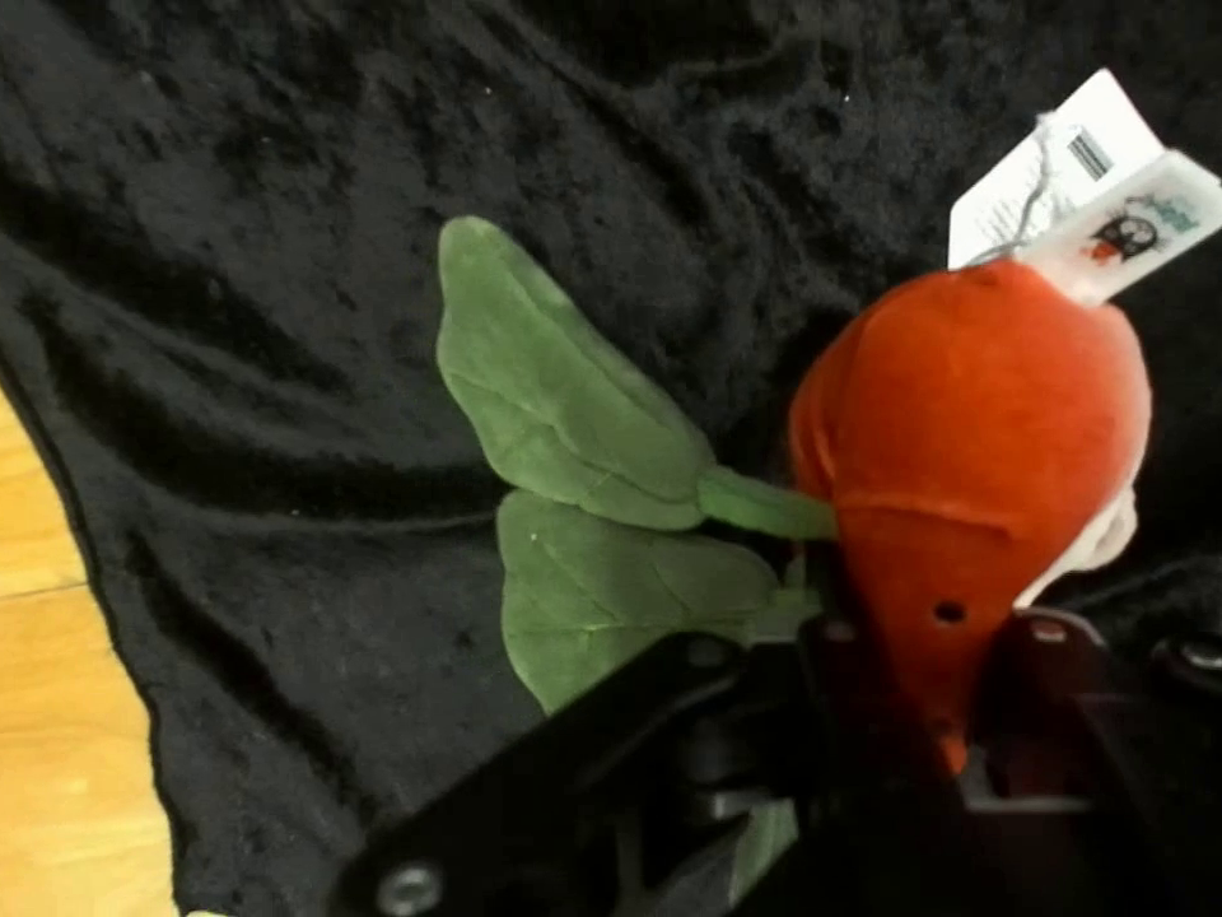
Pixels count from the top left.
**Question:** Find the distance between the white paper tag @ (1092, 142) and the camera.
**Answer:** 19.4 centimetres

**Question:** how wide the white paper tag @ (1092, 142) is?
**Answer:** 1.8 centimetres

